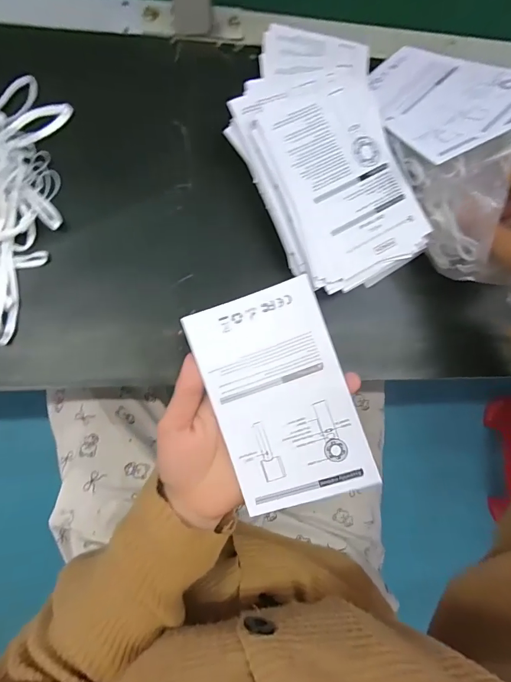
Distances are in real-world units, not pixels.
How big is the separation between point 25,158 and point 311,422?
305 mm

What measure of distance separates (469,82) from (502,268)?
0.534 ft

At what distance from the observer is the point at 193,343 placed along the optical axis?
26.3 centimetres

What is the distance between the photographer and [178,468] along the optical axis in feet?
0.861

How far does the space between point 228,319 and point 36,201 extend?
7.65 inches

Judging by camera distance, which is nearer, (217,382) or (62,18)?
(217,382)

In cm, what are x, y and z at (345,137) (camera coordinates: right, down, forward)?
(7.3, -16.3, 32.4)

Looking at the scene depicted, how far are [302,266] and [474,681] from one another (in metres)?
0.292

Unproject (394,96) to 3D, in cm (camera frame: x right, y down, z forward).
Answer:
(12.2, -21.3, 35.2)

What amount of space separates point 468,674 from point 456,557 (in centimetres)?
27.4

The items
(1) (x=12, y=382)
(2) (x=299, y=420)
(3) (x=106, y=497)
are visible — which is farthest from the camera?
(3) (x=106, y=497)

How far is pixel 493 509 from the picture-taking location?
441mm

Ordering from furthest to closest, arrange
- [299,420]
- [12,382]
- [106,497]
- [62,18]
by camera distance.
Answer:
[106,497] → [62,18] → [12,382] → [299,420]

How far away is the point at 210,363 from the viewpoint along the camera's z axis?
26.4 centimetres

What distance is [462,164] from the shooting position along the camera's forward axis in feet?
1.005

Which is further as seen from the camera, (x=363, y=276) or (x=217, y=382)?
(x=363, y=276)

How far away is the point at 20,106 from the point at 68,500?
1.253 ft

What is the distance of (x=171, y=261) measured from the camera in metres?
0.397

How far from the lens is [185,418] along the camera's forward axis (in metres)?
0.261

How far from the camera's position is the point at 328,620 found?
0.269 metres

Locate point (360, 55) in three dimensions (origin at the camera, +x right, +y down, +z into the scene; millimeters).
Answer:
(93, -250, 356)

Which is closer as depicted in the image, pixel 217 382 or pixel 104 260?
pixel 217 382

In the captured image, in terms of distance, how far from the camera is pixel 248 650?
0.245 meters
